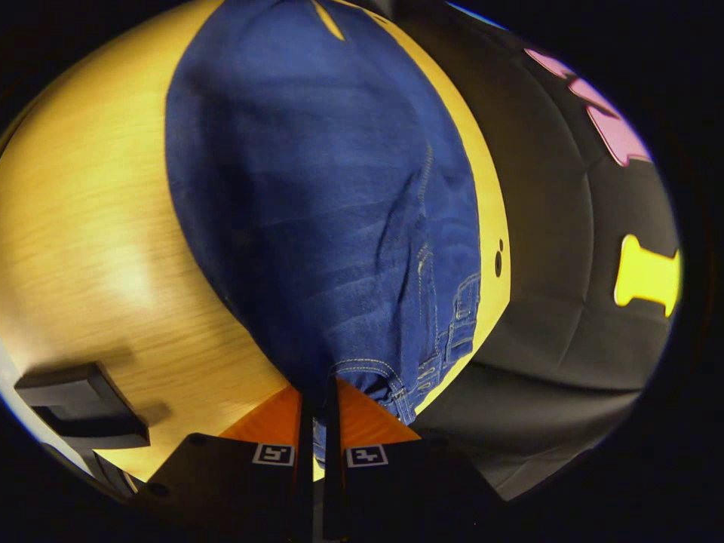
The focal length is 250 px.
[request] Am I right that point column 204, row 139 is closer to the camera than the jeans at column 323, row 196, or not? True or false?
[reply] True.
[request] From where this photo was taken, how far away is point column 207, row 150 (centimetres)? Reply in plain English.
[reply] The z-distance from the camera to point column 207, row 150 is 7.6 centimetres.
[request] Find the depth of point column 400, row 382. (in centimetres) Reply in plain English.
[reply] Point column 400, row 382 has a depth from the camera of 14.7 centimetres.
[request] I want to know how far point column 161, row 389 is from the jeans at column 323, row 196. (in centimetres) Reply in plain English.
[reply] The jeans at column 323, row 196 lies at a distance from point column 161, row 389 of about 13.6 centimetres.
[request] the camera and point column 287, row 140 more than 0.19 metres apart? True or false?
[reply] False.
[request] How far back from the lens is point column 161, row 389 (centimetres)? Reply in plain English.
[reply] Along the camera's viewing axis, point column 161, row 389 is 6.8 centimetres out.
